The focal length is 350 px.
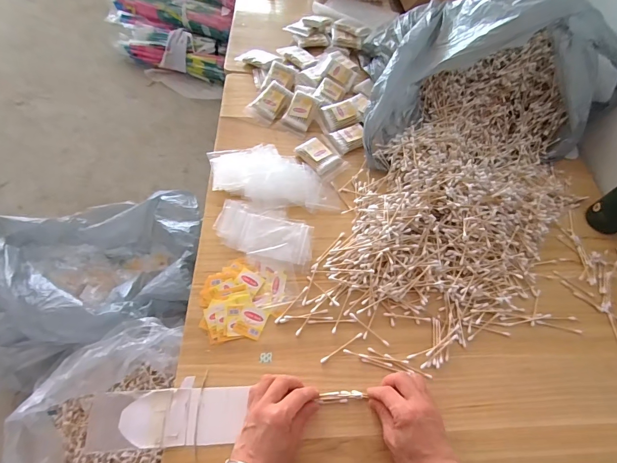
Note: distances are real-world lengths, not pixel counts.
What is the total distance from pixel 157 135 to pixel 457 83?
1.062m

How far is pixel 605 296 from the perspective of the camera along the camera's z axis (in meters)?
0.502

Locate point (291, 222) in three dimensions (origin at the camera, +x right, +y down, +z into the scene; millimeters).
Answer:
(-26, -14, 553)

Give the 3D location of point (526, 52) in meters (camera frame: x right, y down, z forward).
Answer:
(0.439, -0.360, 0.670)

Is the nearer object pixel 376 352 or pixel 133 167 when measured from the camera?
pixel 376 352

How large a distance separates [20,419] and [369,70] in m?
0.980

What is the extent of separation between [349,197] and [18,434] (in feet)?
2.493

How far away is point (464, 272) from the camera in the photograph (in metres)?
0.531

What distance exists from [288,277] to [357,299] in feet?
0.356

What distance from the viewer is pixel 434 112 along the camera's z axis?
27.46 inches

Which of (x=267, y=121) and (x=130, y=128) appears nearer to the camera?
(x=267, y=121)

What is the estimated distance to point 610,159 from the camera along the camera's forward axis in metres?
0.605

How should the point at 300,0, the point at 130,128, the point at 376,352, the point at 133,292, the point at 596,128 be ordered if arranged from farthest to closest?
the point at 130,128 → the point at 300,0 → the point at 133,292 → the point at 596,128 → the point at 376,352

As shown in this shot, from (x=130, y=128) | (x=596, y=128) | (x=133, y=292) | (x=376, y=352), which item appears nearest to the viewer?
(x=376, y=352)

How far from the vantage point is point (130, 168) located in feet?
4.028

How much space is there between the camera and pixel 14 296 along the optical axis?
79.8 centimetres

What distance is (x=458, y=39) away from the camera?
2.115ft

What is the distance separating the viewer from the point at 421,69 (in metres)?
0.644

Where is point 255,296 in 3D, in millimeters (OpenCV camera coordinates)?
(-75, 94, 506)

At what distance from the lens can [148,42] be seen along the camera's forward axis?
58.37 inches

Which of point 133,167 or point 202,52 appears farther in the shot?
point 202,52

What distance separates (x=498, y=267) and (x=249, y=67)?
63.6 centimetres

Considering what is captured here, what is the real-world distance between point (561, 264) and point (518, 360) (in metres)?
0.191
